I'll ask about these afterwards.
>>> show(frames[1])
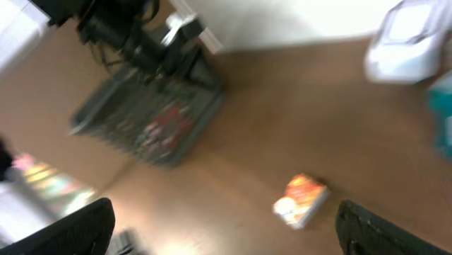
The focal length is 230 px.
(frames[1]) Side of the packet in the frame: right.
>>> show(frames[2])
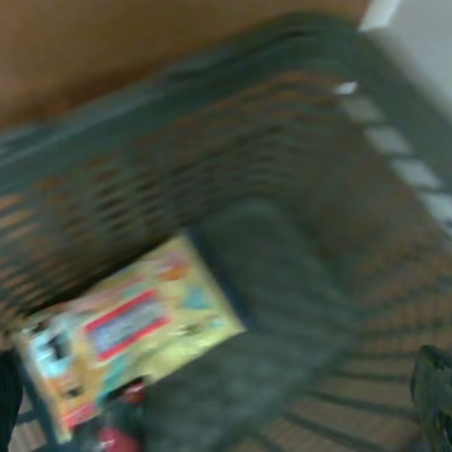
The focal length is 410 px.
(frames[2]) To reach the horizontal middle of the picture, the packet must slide right.
